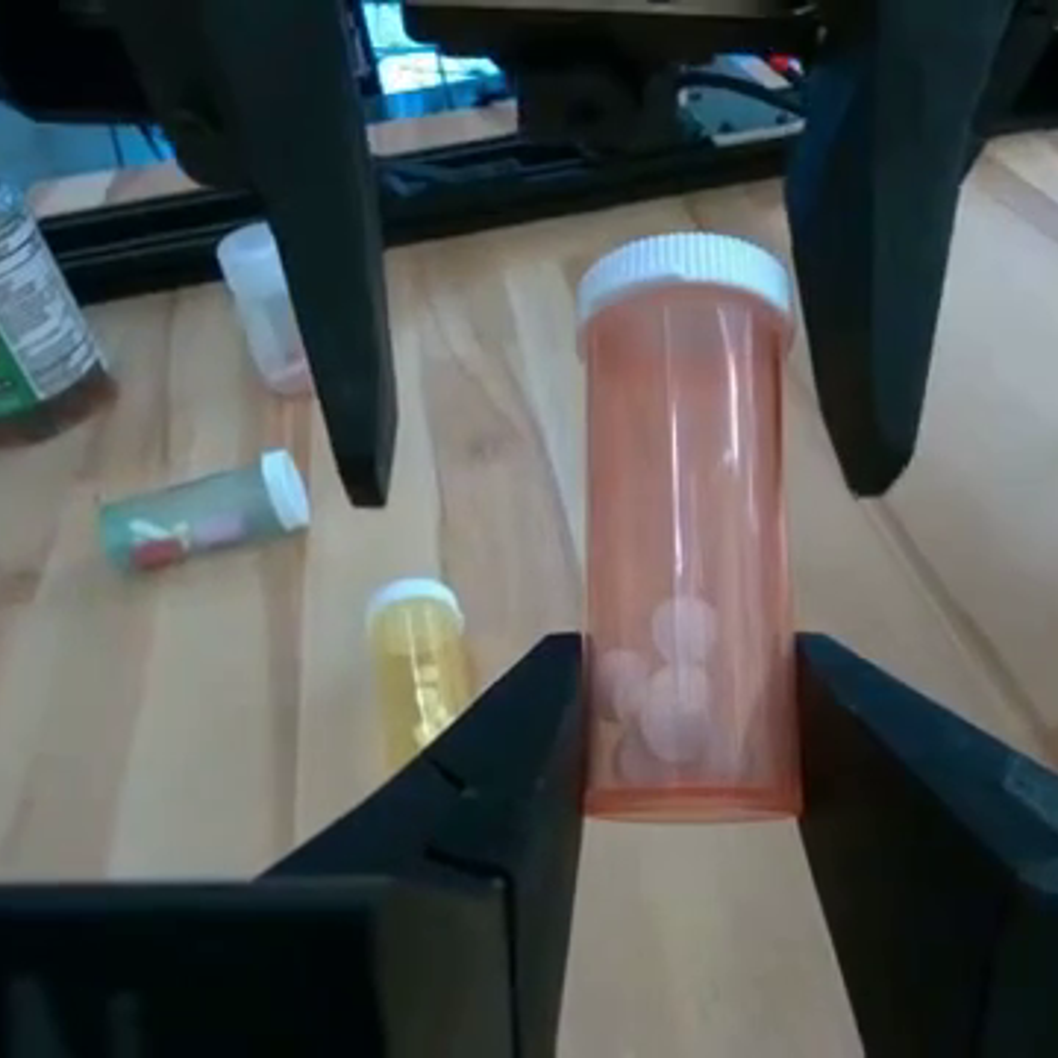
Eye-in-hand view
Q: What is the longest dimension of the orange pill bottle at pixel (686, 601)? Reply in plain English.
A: I'd say 61 mm.
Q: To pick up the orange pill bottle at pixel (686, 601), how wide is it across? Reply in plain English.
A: Looks like 21 mm.
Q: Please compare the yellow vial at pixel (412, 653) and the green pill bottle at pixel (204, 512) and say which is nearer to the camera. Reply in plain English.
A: The yellow vial is closest.
